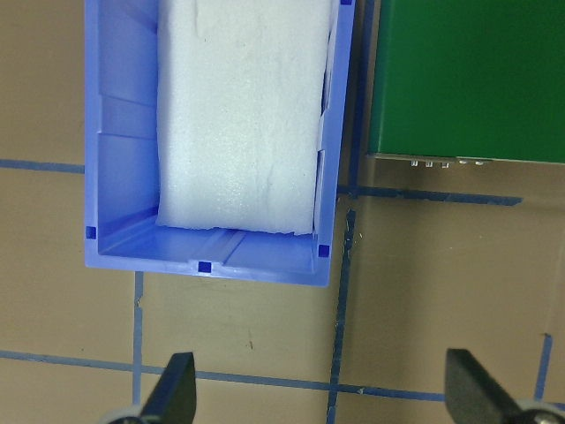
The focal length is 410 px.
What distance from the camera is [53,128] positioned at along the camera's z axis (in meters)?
0.463

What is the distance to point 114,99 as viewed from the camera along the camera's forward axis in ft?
1.116

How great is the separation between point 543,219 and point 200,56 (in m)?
0.404

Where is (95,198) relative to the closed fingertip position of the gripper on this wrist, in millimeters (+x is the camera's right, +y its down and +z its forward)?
(-165, -70, 170)

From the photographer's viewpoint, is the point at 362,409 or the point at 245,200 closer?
the point at 245,200

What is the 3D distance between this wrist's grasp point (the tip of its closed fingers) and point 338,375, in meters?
0.358

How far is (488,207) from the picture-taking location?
44.9cm

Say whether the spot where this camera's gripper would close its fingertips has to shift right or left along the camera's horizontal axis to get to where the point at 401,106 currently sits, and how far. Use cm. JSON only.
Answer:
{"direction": "right", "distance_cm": 9.2}

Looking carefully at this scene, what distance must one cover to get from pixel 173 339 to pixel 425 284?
30.4 centimetres

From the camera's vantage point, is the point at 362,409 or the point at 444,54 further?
the point at 362,409

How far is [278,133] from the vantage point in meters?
0.418

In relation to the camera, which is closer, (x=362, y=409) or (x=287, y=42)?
(x=287, y=42)

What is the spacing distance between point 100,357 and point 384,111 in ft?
1.427

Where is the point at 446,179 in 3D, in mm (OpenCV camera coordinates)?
(176, -37, 447)

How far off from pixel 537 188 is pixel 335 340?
0.918 ft

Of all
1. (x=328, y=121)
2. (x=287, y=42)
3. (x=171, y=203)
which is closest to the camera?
(x=328, y=121)

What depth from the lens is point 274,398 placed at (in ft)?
1.627

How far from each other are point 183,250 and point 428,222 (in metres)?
0.267

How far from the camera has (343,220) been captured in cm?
46.0

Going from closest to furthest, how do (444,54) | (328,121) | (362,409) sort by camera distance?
(328,121)
(444,54)
(362,409)

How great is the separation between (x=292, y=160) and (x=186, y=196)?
118 millimetres

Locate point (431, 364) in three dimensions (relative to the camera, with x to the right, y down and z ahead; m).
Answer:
(0.171, 0.177, 0.480)

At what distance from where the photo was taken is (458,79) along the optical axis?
1.193 ft

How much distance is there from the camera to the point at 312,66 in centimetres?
40.6

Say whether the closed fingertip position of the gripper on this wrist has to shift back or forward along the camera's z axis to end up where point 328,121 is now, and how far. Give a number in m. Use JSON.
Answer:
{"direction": "forward", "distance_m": 0.150}

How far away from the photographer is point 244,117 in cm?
41.7

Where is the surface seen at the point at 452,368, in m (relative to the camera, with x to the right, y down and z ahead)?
(0.057, 0.052, 0.138)
